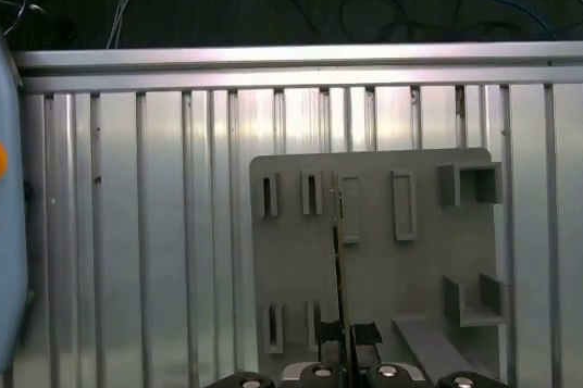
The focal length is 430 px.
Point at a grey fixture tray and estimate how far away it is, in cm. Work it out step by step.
Location: (419, 238)
Opposite edges: (255, 271), (493, 262)
Size in pixels = sqrt((493 - 255)^2 + (271 - 262)^2) = 238 px
Physical size ≈ 20.4 cm
Distance = focal length * physical size / size in pixels = 430 * 20.4 / 238 = 36.9 cm
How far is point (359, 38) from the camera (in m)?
1.20
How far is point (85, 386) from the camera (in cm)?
36.9
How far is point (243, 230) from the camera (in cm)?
37.3
